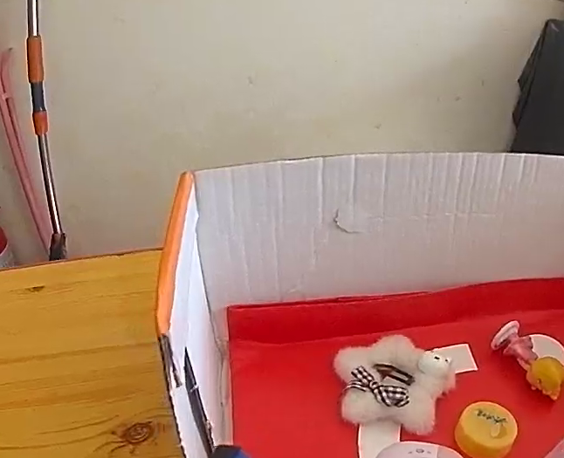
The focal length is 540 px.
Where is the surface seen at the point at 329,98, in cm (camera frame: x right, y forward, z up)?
(10.2, 124.5, 31.1)

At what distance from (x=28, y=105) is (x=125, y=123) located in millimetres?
248

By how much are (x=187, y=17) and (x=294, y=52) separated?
257 mm

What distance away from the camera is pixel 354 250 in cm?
28.3

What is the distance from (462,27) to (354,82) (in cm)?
28.8

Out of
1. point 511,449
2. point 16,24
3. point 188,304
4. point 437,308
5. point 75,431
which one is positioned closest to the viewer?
point 188,304

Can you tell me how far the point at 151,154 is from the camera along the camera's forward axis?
4.198ft

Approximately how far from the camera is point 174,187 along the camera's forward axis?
1335mm

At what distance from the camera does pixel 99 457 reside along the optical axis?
25.2cm

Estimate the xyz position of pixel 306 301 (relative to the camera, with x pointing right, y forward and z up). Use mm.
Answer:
(13, 293, -40)

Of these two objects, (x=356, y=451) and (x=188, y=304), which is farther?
(x=356, y=451)

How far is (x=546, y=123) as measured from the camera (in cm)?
114.6

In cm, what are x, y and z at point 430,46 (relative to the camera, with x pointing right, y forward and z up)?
(32.8, 118.5, 44.1)

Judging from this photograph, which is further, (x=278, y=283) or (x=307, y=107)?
(x=307, y=107)

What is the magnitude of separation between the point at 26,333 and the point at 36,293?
0.043 m

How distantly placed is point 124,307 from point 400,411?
199 mm

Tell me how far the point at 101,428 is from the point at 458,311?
0.217 meters

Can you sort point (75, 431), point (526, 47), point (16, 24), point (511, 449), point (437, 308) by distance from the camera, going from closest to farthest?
point (511, 449)
point (75, 431)
point (437, 308)
point (16, 24)
point (526, 47)

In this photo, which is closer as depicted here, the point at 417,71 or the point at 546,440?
the point at 546,440

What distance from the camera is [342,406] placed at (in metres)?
0.251

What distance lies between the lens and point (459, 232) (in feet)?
0.925

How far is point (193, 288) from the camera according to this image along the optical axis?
0.778 ft

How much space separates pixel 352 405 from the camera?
25.0 centimetres
